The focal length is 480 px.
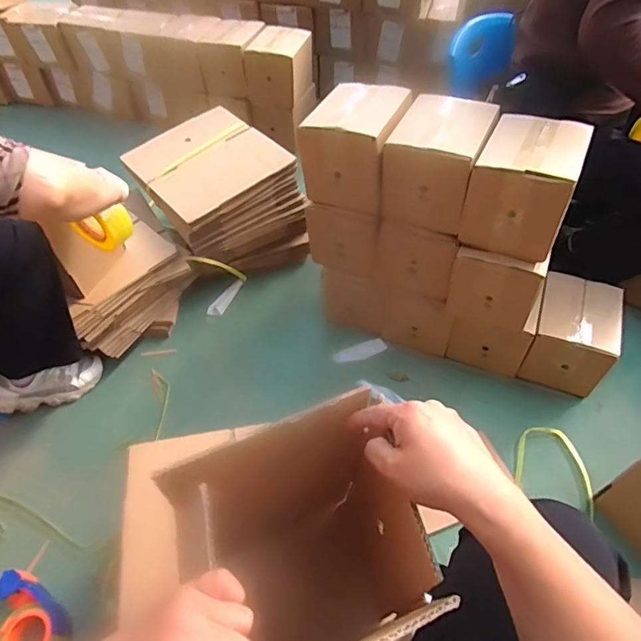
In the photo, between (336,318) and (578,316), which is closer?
(578,316)

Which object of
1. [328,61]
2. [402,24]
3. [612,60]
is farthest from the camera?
[328,61]

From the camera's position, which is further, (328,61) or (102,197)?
(328,61)

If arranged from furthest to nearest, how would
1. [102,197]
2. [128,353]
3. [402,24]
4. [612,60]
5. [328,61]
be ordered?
1. [328,61]
2. [402,24]
3. [128,353]
4. [612,60]
5. [102,197]

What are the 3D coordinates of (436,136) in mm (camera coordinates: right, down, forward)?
(203, -322, 836)

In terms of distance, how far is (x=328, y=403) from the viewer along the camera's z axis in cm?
40.5

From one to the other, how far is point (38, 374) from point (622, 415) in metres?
1.238

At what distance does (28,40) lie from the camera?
5.781 ft

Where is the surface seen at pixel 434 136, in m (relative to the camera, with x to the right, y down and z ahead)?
(0.199, -0.321, 0.836)

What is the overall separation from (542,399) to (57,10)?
2061 millimetres

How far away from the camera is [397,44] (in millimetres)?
1734

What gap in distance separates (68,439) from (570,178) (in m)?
1.098

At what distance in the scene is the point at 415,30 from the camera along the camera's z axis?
1684mm

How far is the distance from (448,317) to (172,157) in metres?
0.792

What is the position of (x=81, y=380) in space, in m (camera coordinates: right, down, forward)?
(-0.545, 0.137, 1.090)

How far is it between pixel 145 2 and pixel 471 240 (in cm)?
178.1

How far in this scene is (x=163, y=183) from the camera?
3.879 ft

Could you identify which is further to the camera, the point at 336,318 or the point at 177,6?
the point at 177,6

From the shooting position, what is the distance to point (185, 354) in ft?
3.801

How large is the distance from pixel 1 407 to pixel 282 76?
47.75 inches

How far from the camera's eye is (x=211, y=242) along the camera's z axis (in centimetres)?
116.6

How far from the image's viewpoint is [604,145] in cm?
113.5

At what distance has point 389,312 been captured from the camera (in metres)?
1.105
